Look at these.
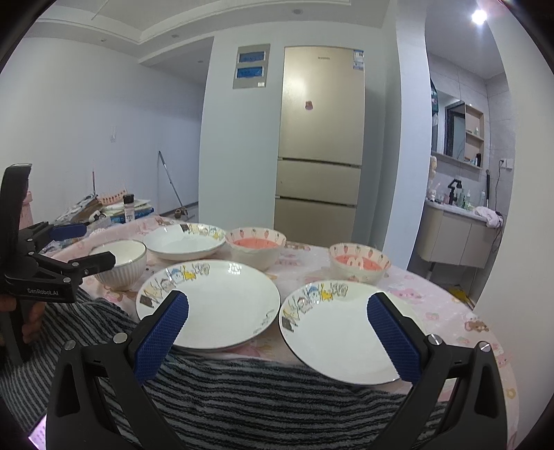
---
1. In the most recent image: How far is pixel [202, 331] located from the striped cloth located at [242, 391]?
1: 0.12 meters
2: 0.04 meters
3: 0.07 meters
1
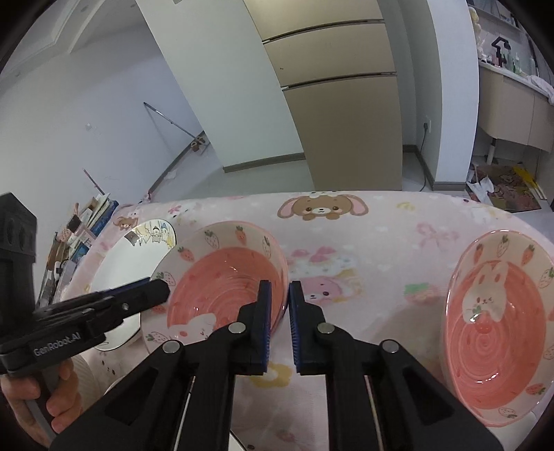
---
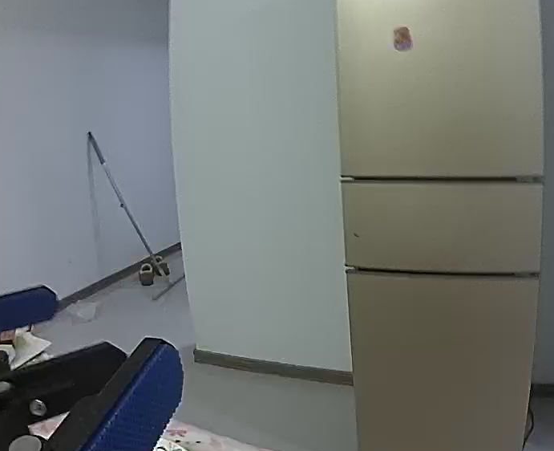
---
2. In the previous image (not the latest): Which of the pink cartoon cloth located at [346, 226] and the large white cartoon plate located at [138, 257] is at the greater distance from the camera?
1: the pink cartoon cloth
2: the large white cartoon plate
2
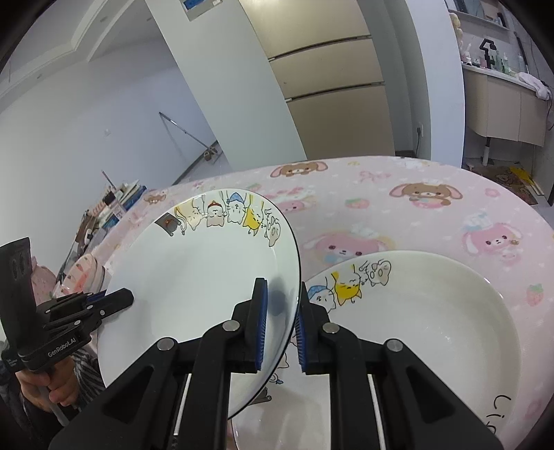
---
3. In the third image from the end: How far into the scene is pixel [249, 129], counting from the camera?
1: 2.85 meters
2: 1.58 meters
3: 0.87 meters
2
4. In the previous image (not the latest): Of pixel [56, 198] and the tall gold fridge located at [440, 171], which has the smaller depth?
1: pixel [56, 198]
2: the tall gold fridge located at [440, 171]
2
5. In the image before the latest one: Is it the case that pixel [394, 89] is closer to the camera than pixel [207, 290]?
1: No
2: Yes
2
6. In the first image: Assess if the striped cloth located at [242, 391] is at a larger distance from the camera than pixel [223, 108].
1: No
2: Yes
1
